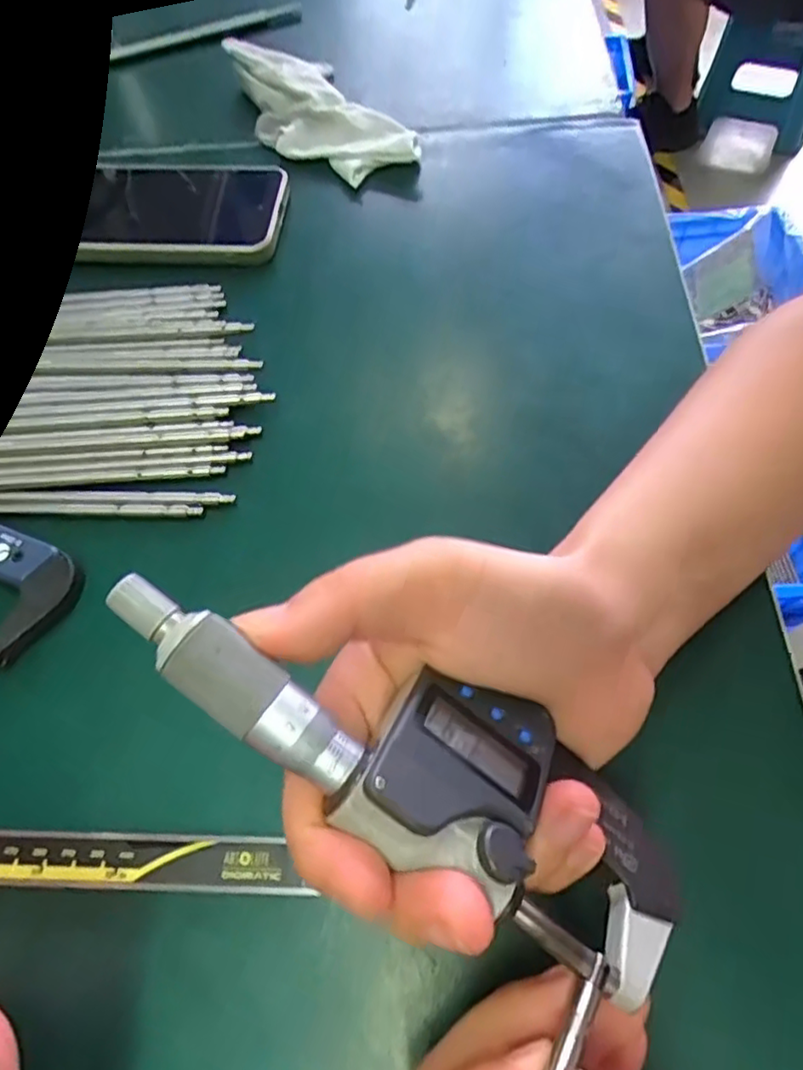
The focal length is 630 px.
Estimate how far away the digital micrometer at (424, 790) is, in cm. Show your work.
Endpoints: (122, 578), (675, 919)
True span ≈ 15.7 cm
Span in the image = √((675 − 122)² + (919 − 578)²) = 650 px
Distance from the camera = focal length × true span ÷ span in the image = 630 × 15.7 ÷ 650 = 15.2 cm
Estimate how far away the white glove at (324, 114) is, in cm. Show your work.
Endpoints: (223, 49), (418, 139)
True span ≈ 13.6 cm
Span in the image = √((418 − 223)² + (139 − 49)²) = 215 px
Distance from the camera = focal length × true span ÷ span in the image = 630 × 13.6 ÷ 215 = 39.9 cm
